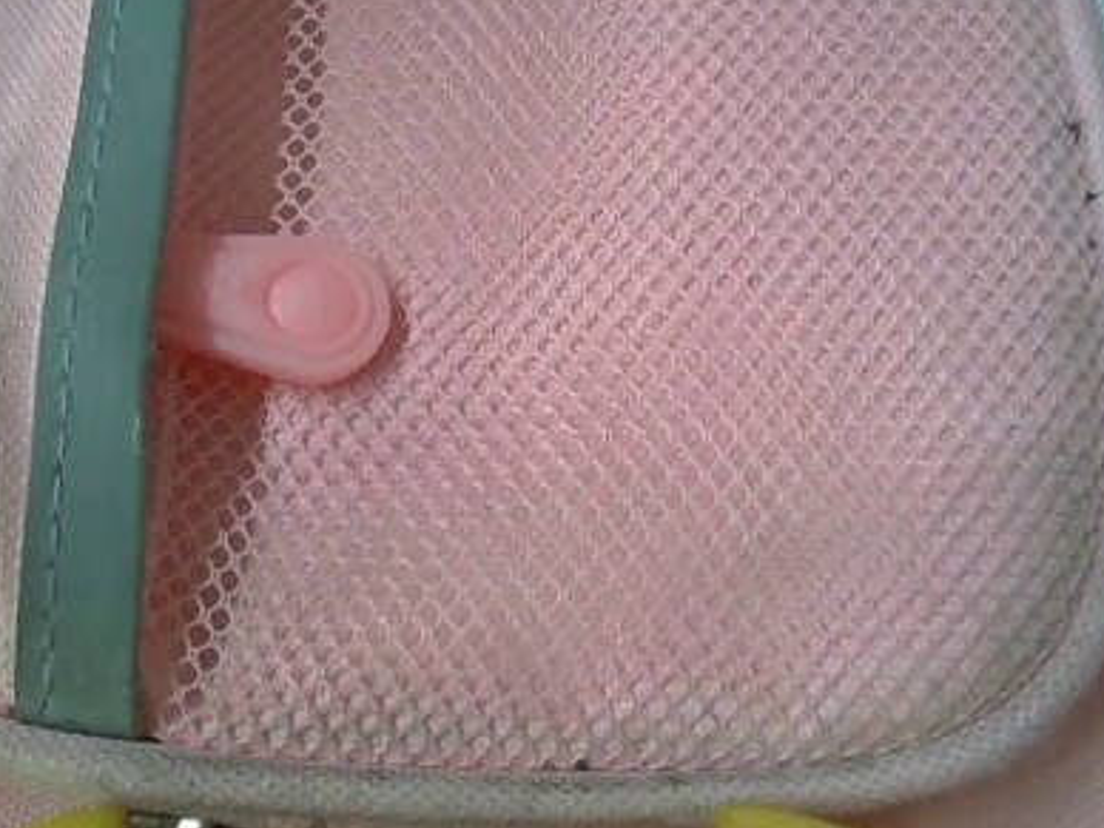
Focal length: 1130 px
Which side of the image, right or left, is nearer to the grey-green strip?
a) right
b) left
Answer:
b
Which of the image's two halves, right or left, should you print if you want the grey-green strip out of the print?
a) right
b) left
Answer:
a
